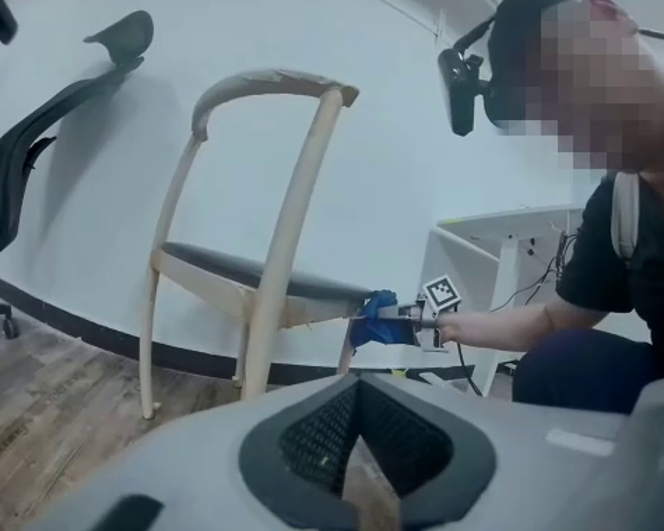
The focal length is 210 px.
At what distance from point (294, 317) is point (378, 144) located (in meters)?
0.830

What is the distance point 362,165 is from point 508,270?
0.675m

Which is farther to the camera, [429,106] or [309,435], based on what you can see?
[429,106]

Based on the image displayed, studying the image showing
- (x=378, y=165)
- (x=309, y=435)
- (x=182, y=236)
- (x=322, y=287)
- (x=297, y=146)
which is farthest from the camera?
(x=378, y=165)

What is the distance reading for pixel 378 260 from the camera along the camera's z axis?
816 millimetres

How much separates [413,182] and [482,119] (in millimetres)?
889

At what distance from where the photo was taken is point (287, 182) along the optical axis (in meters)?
0.704

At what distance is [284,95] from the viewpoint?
0.684m

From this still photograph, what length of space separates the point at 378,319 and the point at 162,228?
0.504 meters

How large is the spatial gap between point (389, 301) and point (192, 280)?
0.400m

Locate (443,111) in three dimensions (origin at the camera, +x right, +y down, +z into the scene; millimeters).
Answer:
(596, -864, 922)

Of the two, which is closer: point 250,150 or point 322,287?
point 322,287

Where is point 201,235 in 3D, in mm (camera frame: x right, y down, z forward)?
(-418, -98, 627)

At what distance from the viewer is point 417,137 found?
2.839ft

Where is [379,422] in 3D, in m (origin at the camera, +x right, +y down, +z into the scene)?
(0.021, 0.073, 0.081)

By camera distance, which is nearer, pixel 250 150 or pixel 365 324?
pixel 365 324

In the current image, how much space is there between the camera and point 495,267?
106.3 centimetres

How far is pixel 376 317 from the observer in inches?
18.45

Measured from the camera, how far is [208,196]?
2.065 ft

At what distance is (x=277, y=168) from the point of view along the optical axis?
0.693 metres

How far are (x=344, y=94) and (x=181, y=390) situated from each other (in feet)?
2.624

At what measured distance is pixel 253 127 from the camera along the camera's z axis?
2.165 feet

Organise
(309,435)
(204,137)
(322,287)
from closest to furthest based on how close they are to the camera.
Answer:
(309,435)
(322,287)
(204,137)
